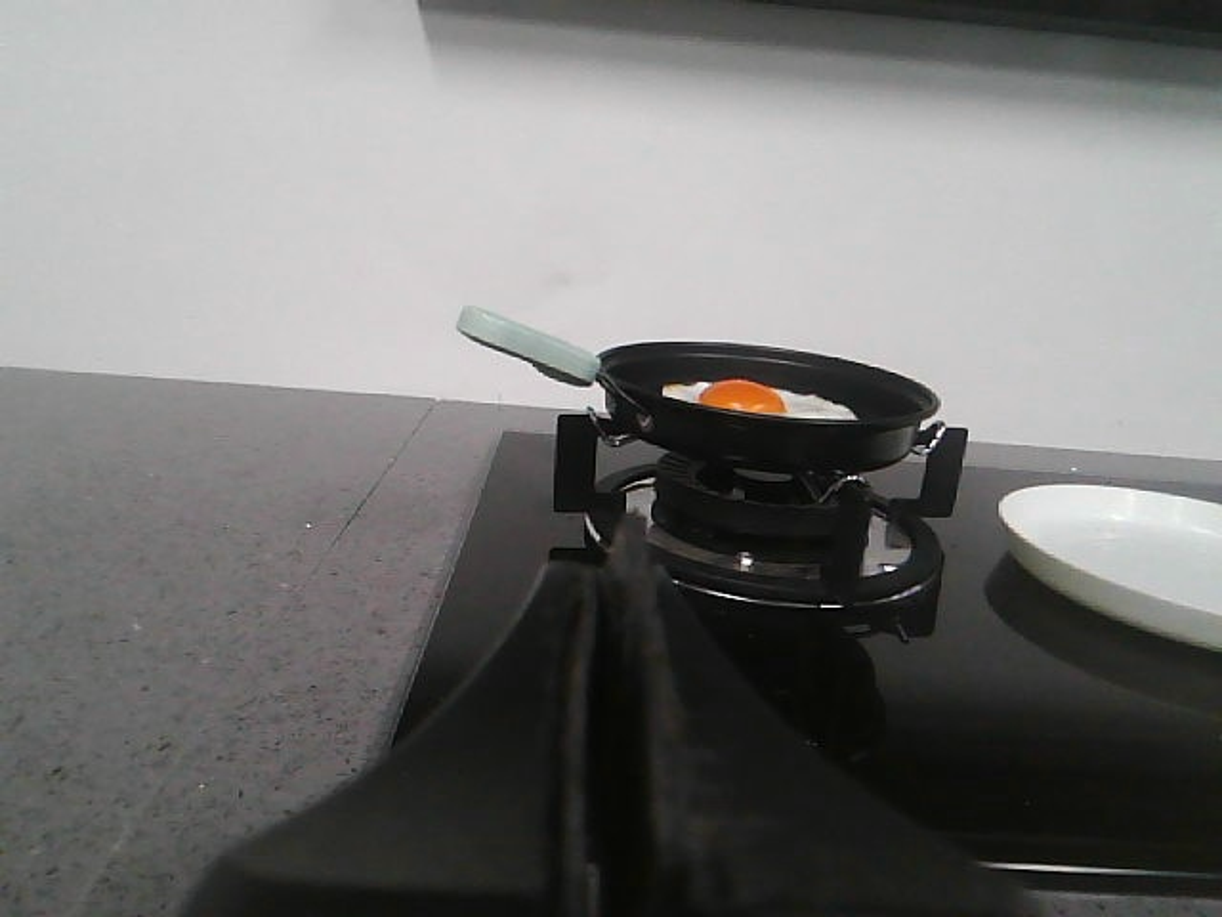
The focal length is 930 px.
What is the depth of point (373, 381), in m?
0.74
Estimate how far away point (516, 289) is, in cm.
72.8
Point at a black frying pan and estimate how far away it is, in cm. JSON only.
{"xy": [888, 402], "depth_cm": 47.2}
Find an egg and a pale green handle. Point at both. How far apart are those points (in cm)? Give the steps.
Egg: at (749, 396), depth ≈ 45.6 cm
Pale green handle: at (562, 362), depth ≈ 37.7 cm
Offset in the image plane ≈ 8.8 cm
Depth offset = 45.6 − 37.7 = 7.9 cm
Total distance = √(offset in the image plane² + depth offset²) = √(8.8² + 7.9²) = 11.8 cm
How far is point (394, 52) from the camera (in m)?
0.68
